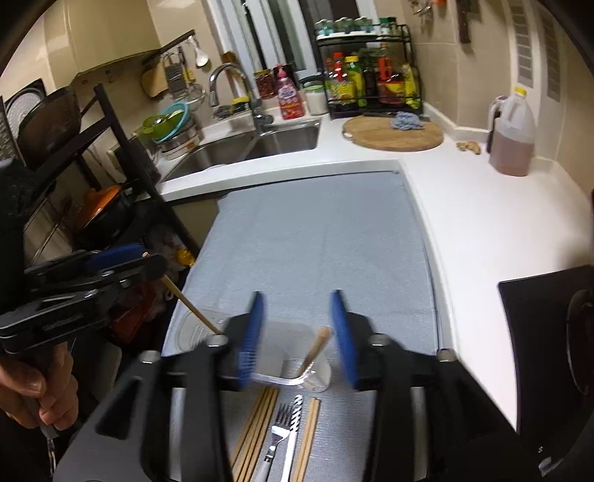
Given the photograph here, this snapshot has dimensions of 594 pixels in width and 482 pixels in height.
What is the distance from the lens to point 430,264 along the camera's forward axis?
1.102 feet

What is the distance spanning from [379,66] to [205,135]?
0.972 m

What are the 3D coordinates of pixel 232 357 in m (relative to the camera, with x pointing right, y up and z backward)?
(-0.023, -0.041, -0.072)

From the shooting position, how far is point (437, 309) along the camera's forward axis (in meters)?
0.293

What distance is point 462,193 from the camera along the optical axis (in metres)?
0.387

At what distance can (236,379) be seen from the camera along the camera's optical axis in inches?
2.51

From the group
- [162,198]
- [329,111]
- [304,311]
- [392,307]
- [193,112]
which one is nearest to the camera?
[392,307]

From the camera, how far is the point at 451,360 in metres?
0.061

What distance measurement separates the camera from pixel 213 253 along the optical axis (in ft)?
1.687

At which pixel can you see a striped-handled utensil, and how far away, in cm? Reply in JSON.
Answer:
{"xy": [297, 408], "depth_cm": 25.7}

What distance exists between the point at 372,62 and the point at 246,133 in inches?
26.84

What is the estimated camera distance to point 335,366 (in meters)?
0.289

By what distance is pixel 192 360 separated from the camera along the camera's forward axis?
2.61 inches

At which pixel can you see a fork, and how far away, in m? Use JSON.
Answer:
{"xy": [278, 434], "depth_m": 0.232}

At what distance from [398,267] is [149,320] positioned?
860mm

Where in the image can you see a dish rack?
[74,156]

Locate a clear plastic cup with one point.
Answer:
(293,356)

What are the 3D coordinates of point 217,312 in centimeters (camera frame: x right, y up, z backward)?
(-15.0, -13.1, -39.9)

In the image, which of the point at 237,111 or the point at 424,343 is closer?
the point at 424,343

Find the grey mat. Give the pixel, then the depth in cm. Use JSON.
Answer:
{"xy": [319, 237], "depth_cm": 46.5}

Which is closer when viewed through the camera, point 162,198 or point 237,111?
point 162,198

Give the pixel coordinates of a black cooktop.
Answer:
[538,326]

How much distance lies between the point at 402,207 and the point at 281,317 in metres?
0.338
